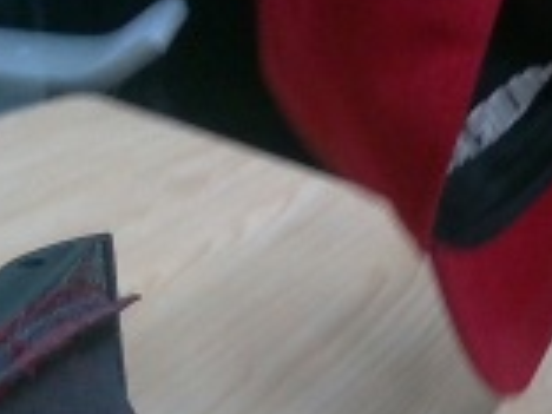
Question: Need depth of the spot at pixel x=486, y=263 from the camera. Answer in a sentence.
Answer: The scene depth at the spot at pixel x=486, y=263 is 28.7 cm.

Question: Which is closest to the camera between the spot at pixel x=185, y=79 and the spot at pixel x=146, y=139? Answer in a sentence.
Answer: Of the spot at pixel x=185, y=79 and the spot at pixel x=146, y=139, the one in front from the camera's view is the spot at pixel x=146, y=139.

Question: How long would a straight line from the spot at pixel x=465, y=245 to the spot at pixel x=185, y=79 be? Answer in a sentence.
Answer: The real-world distance between the spot at pixel x=465, y=245 and the spot at pixel x=185, y=79 is approximately 140.5 cm.

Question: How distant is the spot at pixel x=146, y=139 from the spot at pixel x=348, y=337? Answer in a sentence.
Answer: A string stretched from the spot at pixel x=348, y=337 to the spot at pixel x=146, y=139 would measure 29.1 cm.

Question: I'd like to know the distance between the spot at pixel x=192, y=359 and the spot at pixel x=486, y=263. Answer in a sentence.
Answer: distance from the spot at pixel x=192, y=359 to the spot at pixel x=486, y=263 is roughly 16.4 cm

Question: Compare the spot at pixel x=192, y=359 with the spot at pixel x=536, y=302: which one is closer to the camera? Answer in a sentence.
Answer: When the spot at pixel x=192, y=359 and the spot at pixel x=536, y=302 are compared by distance to the camera, the closer is the spot at pixel x=536, y=302.

